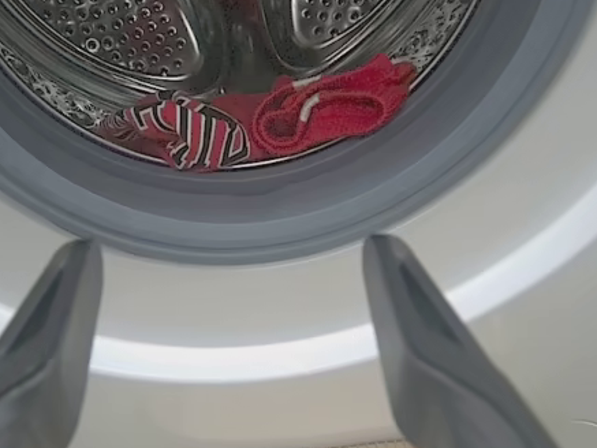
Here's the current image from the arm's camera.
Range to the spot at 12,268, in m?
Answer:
0.344
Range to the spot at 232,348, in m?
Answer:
0.393
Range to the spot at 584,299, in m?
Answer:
0.389
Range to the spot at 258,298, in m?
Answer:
0.381
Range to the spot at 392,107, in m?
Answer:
0.369
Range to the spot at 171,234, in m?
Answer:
0.352
